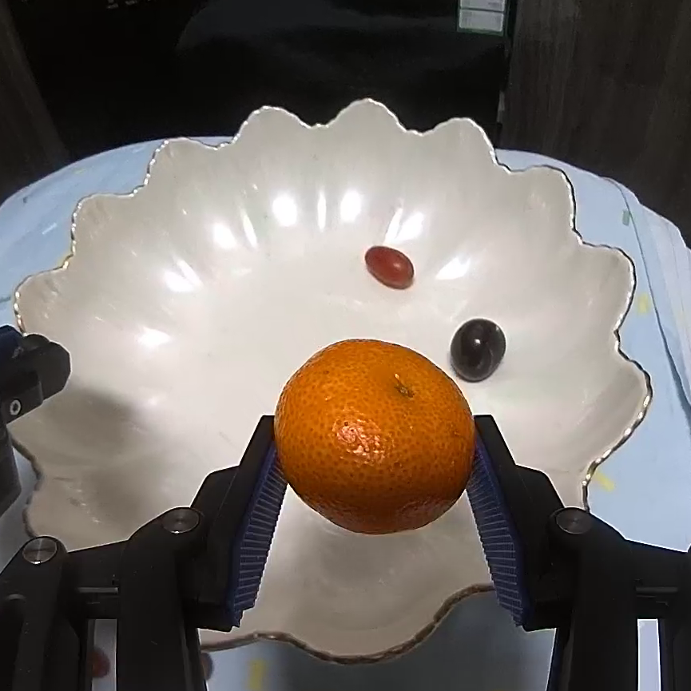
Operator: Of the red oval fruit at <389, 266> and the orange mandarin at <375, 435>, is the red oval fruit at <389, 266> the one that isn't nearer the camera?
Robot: yes
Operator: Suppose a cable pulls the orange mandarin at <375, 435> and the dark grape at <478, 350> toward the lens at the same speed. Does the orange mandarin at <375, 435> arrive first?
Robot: yes
